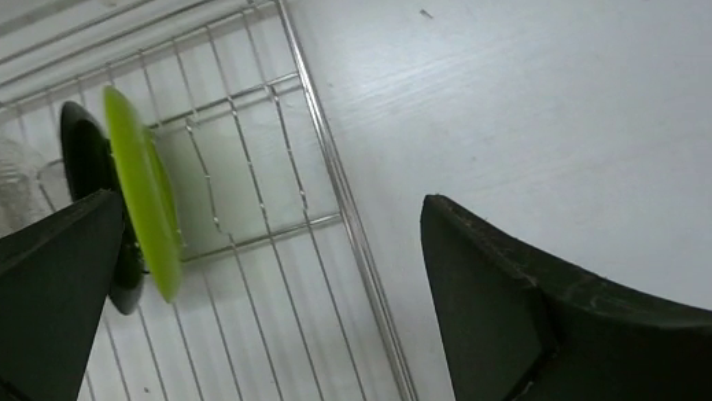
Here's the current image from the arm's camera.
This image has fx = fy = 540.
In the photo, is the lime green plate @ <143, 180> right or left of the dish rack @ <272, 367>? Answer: Left.
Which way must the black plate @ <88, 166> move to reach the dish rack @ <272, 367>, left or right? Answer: Right.
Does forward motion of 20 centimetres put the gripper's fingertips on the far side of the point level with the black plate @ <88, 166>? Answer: Yes.
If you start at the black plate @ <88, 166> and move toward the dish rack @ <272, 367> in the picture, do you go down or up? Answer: Down.
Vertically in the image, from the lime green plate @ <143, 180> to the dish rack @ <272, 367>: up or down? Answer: Down.
